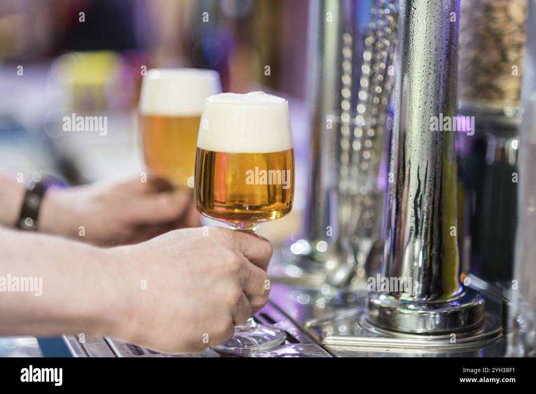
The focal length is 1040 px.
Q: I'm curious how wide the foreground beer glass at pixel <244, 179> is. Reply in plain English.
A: Edge to edge, the foreground beer glass at pixel <244, 179> spans 69 mm.
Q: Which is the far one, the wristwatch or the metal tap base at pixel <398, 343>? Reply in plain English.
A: Out of the wristwatch and the metal tap base at pixel <398, 343>, the one further from the camera is the wristwatch.
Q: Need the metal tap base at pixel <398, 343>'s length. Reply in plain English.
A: Lengthwise, the metal tap base at pixel <398, 343> comes in at around 141 mm.
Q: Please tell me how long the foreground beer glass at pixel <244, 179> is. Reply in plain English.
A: Measured along its longest side, the foreground beer glass at pixel <244, 179> is about 182 mm.
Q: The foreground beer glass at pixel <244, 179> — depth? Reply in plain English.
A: From where the picture was taken, the foreground beer glass at pixel <244, 179> is about 730 mm away.
